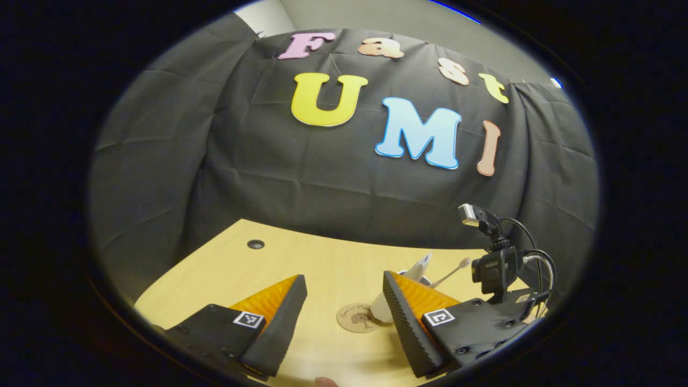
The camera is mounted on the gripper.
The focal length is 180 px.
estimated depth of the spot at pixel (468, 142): 27.3 inches
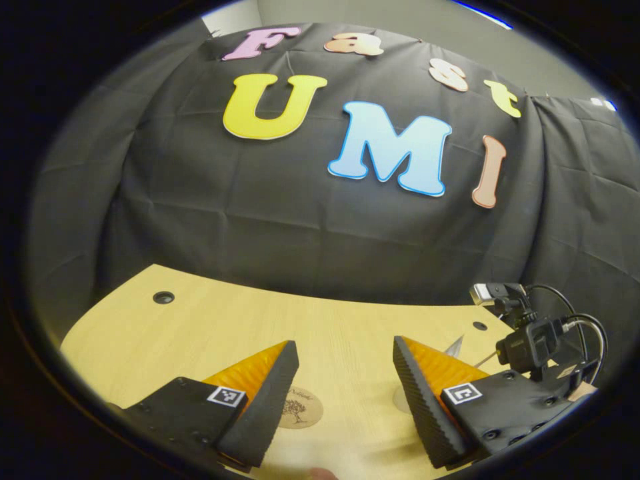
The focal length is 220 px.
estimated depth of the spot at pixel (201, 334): 13.9 inches
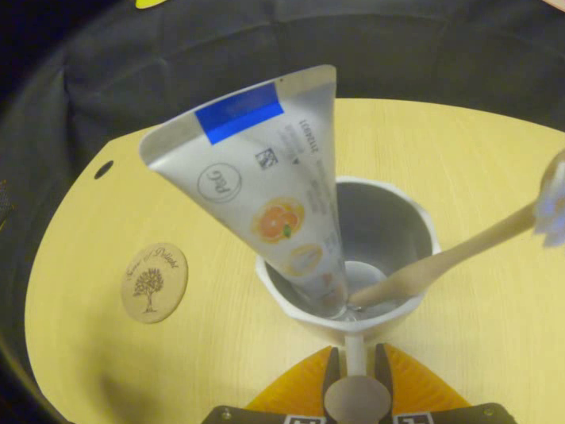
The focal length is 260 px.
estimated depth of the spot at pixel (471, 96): 14.4 inches
